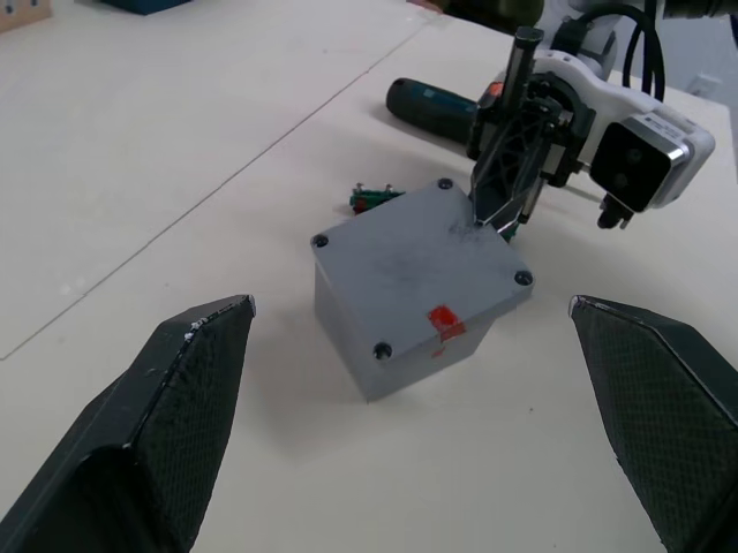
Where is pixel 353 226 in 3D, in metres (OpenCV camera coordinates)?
(-0.007, -0.022, 0.226)

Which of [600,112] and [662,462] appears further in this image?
[600,112]

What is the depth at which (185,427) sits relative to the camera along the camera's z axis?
6.6cm

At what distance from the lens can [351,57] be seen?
0.511 m

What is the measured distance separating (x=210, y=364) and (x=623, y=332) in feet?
0.237

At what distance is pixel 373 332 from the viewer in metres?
0.196

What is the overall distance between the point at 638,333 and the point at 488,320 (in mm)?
133

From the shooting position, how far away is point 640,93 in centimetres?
25.0

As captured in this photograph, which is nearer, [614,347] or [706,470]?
[706,470]

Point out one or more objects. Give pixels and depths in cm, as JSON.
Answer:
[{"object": "dark electric screwdriver", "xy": [432, 106], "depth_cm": 40.7}, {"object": "grey lid", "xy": [418, 248], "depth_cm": 21.8}, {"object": "grey box", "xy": [439, 347], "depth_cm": 20.5}]

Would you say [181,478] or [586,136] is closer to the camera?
[181,478]

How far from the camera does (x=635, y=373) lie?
0.251 ft

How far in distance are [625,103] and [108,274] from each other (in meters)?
0.312

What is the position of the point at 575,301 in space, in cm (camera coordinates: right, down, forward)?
(4.6, 0.7, 10.0)

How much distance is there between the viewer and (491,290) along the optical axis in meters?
0.206

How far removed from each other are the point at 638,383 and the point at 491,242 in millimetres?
146

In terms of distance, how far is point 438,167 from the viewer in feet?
1.273

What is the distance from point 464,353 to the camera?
9.91 inches
